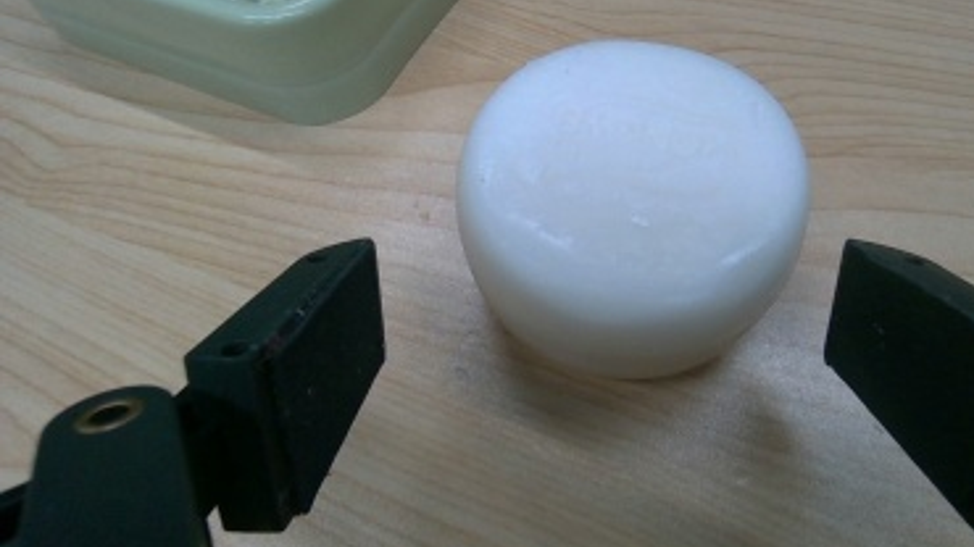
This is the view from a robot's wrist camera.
> Please check if the round white soap bar's width goes beyond 4.1 inches.
nope
